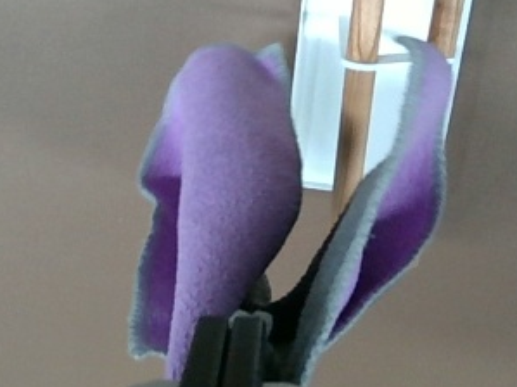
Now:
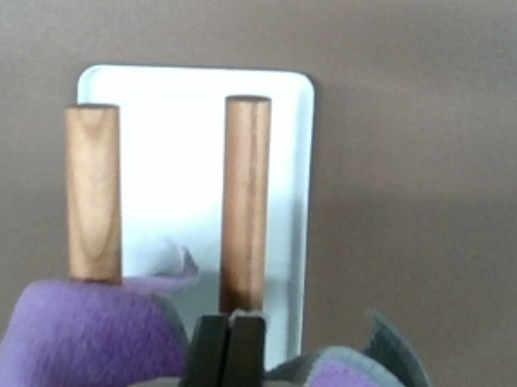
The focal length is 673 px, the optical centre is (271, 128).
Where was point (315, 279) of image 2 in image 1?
[478, 1]
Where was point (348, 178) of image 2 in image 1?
out of view
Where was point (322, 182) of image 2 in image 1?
out of view
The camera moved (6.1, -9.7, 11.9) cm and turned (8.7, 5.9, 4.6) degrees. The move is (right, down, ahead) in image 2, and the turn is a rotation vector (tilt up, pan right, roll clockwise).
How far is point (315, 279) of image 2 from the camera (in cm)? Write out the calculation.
Same point in image 1: (478, 1)
Lens distortion: small
Without the rotation = (478, 1) rotated by (-8.7, -5.9, -4.6) degrees = (395, 94)
Shift in y = 94 - 279 = -185 px
Pixels from centre = 94 - 128 = -34 px
Depth = (focal length * move down - pixels from centre * move ahead) / shift = (673 * (-9.7) - (-34) * 11.9) / (-185) = (-6528.1 - (-404.6)) / (-185) = -6123.5 / (-185) = 33.1 cm
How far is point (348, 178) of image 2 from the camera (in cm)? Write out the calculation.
Same point in image 1: out of view, so can't triangulate
Depth: about 31.9 cm
